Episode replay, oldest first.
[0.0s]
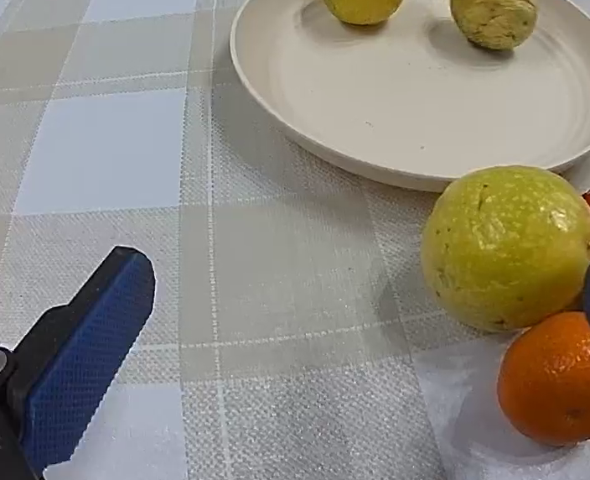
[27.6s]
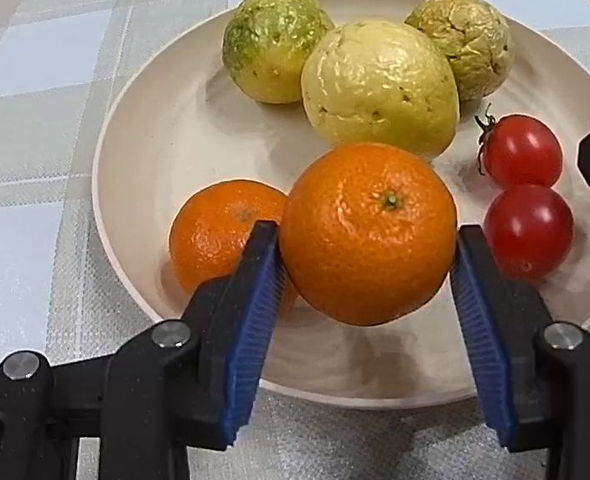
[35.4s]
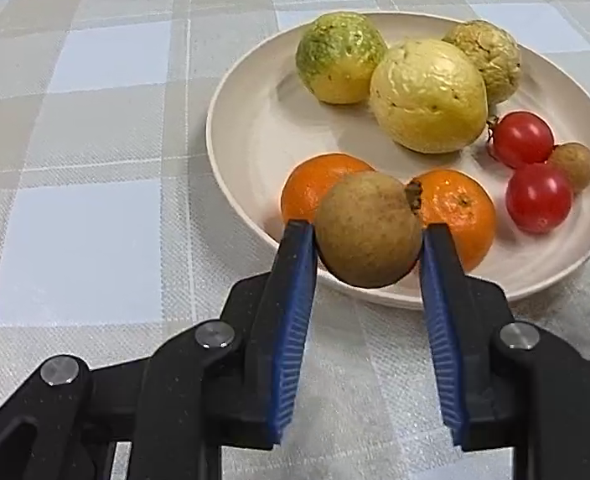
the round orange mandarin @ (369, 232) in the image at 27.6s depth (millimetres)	110
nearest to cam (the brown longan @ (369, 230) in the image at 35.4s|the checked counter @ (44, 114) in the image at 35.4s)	brown longan
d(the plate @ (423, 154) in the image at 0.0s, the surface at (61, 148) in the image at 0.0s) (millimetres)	193
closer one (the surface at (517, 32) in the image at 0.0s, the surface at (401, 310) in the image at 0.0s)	surface at (401, 310) in the image at 0.0s
